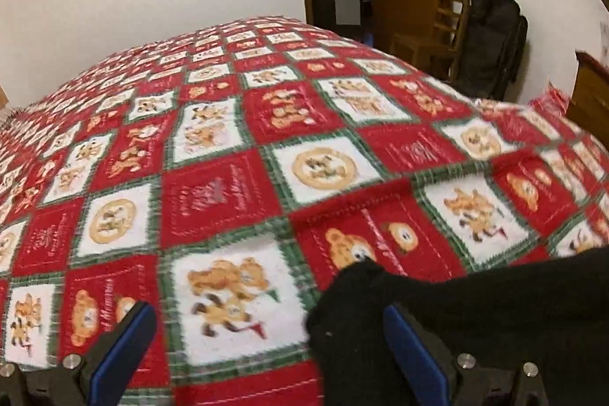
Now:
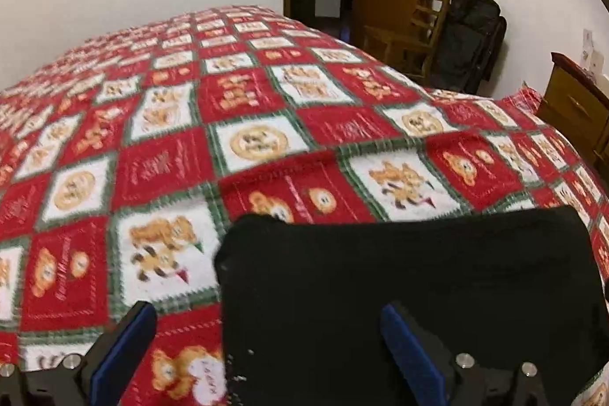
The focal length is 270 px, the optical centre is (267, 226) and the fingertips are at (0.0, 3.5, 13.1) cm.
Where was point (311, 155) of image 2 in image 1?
[387, 184]
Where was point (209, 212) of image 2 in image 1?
[281, 253]
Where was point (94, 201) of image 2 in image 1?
[138, 235]
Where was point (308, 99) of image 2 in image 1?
[365, 116]
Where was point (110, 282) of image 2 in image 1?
[169, 337]
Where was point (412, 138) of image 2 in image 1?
[479, 161]
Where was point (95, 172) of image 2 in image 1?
[135, 200]
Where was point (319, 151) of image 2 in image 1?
[394, 180]
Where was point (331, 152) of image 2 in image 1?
[406, 181]
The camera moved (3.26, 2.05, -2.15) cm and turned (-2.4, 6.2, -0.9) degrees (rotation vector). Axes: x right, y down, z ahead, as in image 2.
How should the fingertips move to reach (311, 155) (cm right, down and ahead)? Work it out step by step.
Same point in image 1: (387, 184)
Lens distortion: too large to triangulate
Depth by eye ≈ 21.1 cm
Right of the camera ≈ 3.6 cm
Down from the camera ≈ -5.8 cm
From the fingertips = (right, down, depth) - fingertips = (3.6, -5.8, 21.1) - (0.0, 3.5, 13.1) = (3.6, -9.3, 8.0) cm
Between the fingers? no
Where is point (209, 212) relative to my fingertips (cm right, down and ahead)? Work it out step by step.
Same point in image 1: (281, 253)
Lens distortion: small
Without the rotation = (281, 253) rotated by (2.4, -6.2, 0.9) degrees = (251, 242)
Disparity in x = 251 - 209 = 42 px
Pixels from centre = 251 - 267 = -16 px
Depth = (focal length · move right - pixels from centre · move ahead) / disparity = (270 · 3.26 - (-16) · (-2.15)) / 42 = (880.2 - 34.4) / 42 = 845.8 / 42 = 20.1 cm
Right of the camera = (x - centre x) · depth / focal length = (209 - 267) · 20.1 / 270 = -4.3 cm
Down from the camera = (y - centre y) · depth / focal length = (212 - 226) · 20.1 / 270 = -1.0 cm
From the fingertips = (right, down, depth) - fingertips = (-4.3, -1.0, 20.1) - (0.0, 3.5, 13.1) = (-4.3, -4.5, 7.0) cm
Between the fingers? no
